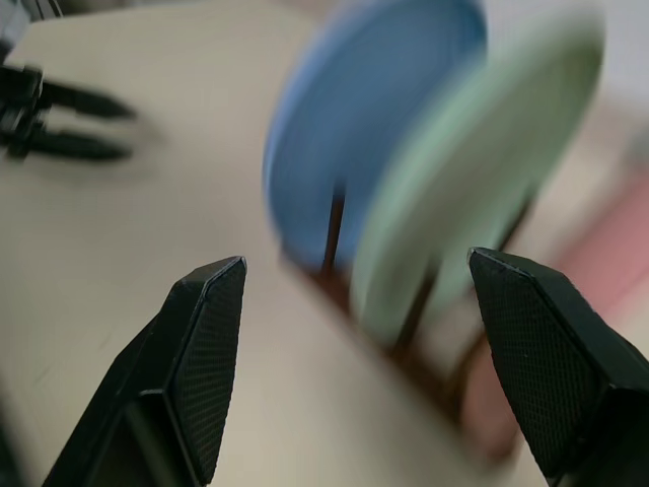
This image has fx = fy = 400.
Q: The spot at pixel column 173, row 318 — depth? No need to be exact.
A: Its depth is about 3 inches.
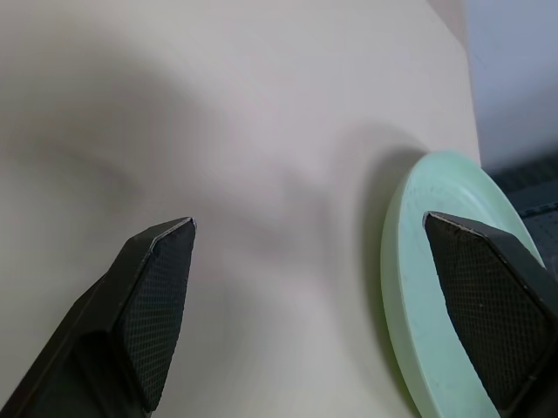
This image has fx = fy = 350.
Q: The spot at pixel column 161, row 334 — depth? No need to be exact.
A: Its depth is about 3 inches.
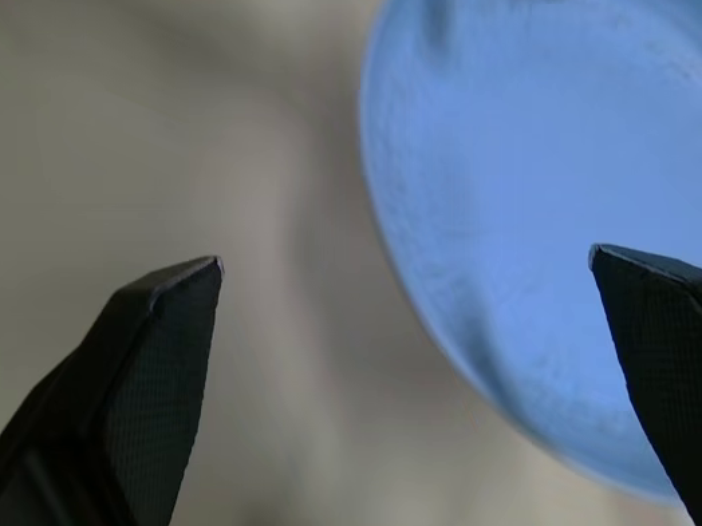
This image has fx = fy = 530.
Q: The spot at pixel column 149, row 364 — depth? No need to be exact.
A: Its depth is about 3 inches.
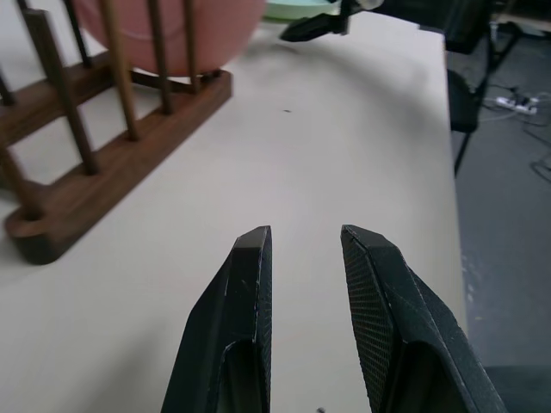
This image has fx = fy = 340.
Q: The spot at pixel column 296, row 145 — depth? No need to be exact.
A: Its depth is about 10 inches.
